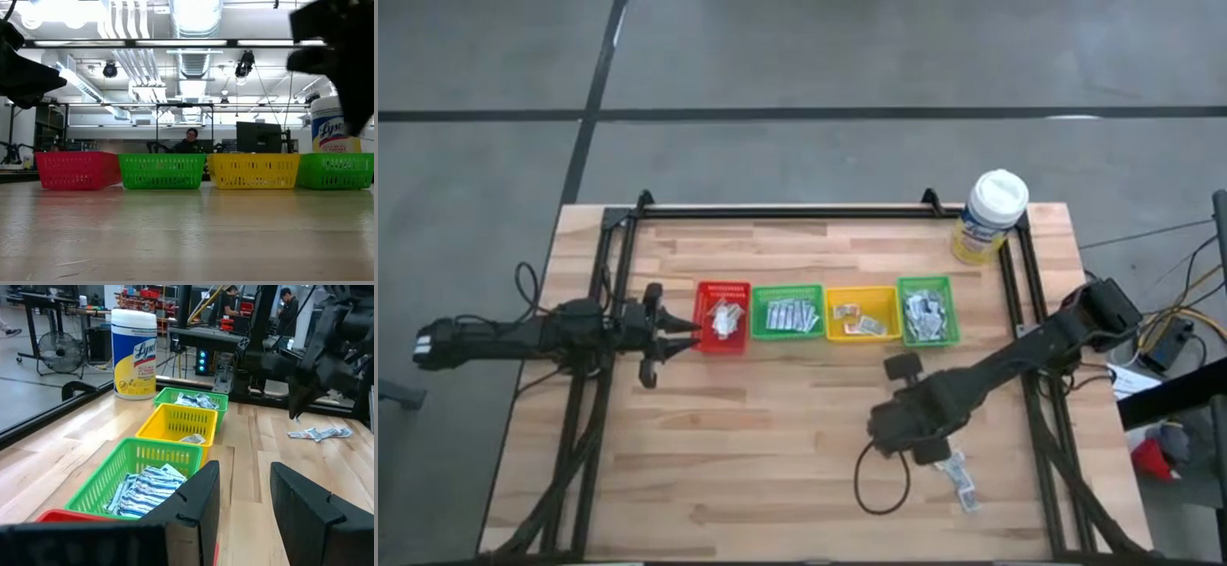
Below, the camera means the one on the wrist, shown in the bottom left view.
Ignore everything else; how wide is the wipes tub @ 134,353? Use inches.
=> 4.2 in.
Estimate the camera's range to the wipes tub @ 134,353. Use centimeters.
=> 61.8 cm.
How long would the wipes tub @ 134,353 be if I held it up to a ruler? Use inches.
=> 8.5 in.
